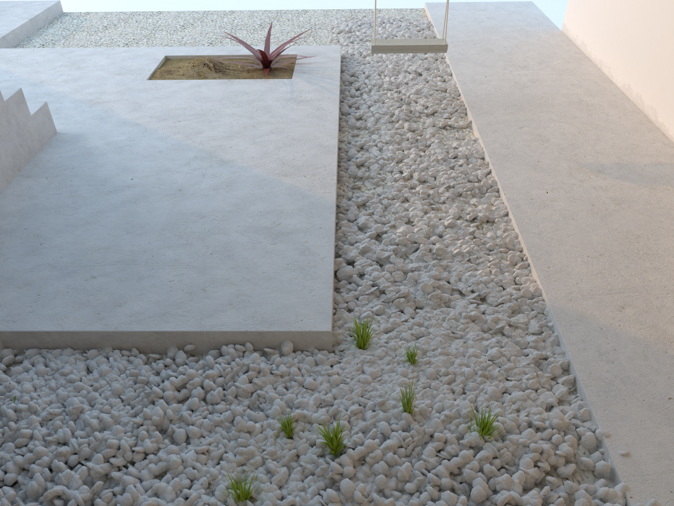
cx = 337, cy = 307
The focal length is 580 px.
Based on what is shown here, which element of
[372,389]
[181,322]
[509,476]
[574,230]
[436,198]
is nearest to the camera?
[509,476]

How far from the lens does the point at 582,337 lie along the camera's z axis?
209 centimetres

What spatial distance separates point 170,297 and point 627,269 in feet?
6.05

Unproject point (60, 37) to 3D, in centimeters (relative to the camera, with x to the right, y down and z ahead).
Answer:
(-252, -246, 529)

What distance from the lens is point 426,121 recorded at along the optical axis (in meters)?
3.67

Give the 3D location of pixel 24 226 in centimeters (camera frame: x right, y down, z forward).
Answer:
(-140, -37, 261)

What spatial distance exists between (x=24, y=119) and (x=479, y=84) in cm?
289

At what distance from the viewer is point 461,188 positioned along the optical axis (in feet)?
9.82

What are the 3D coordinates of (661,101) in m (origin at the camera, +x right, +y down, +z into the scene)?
(1.92, -1.22, 3.43)

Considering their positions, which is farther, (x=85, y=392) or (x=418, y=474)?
(x=85, y=392)

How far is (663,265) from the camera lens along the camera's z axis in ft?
7.93

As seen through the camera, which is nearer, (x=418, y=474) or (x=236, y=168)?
(x=418, y=474)

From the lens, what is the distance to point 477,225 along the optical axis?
2.75m

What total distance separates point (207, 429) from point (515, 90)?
10.7ft

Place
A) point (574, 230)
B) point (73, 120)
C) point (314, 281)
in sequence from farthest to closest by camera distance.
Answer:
point (73, 120), point (574, 230), point (314, 281)

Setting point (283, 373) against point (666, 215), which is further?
point (666, 215)

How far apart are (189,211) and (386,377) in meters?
1.30

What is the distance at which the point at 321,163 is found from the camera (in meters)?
3.04

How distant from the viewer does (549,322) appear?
2.21 m

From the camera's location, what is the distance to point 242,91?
3865 mm

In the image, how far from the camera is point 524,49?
15.3ft

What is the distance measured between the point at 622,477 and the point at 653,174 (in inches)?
78.5

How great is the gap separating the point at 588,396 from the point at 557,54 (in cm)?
363
